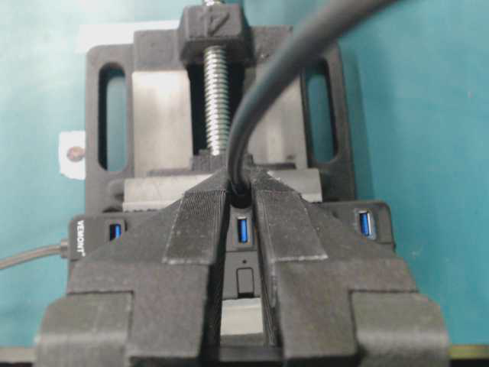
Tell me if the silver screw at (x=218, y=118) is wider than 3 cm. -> No
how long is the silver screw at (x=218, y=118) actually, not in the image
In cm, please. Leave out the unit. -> 6
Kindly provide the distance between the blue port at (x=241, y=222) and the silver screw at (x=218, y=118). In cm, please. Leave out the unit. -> 6
